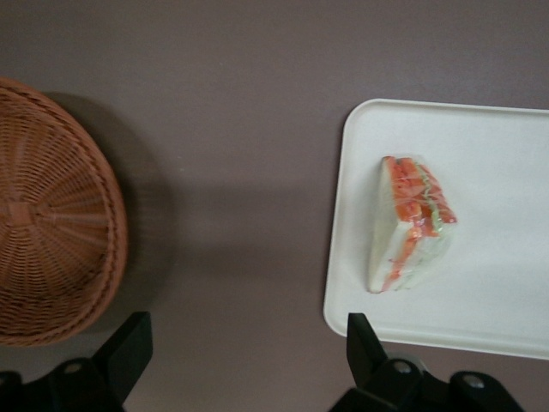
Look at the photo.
[INFO] depth excess of the surface at (21,294) over the surface at (375,384) (cm): 30.9
[INFO] depth excess of the surface at (405,296) over the surface at (420,235) (cm): 12.4
[INFO] depth excess of the surface at (479,189) over the surface at (47,379) (cm): 25.1
[INFO] the surface at (39,56) distance from lens (cm): 36.5
[INFO] measured distance the surface at (405,296) to the surface at (375,384) (cm): 31.2
